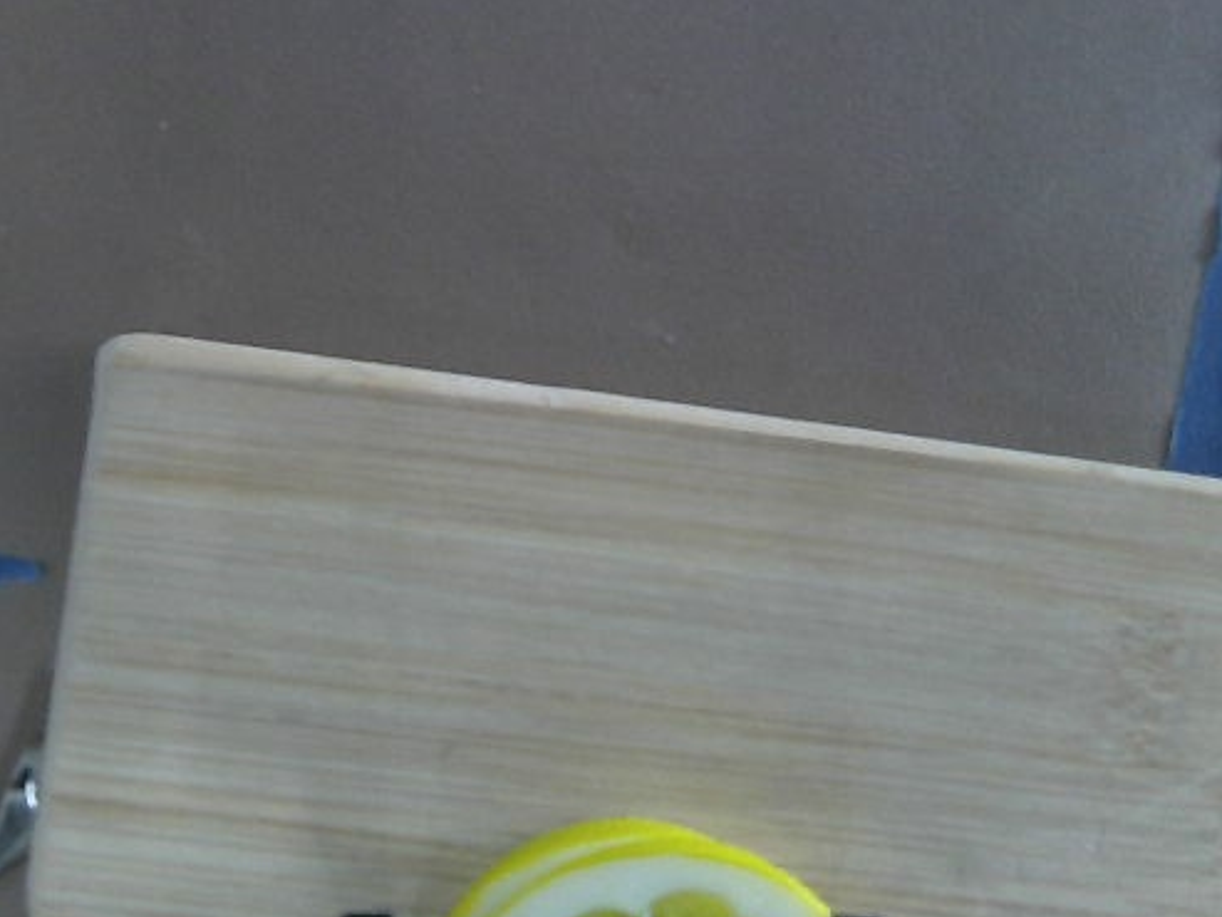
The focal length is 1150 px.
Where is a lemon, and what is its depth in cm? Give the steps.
Pixel: (623, 883)
Endpoints: (479, 883), (799, 883)
Apparent size = 799 - 479 = 320 px
True size ≈ 4.3 cm
Depth = focal length × true size / apparent size = 1150 × 4.3 / 320 = 15.5 cm
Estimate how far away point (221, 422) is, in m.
0.16
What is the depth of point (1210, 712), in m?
0.17
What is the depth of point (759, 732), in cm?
16.4
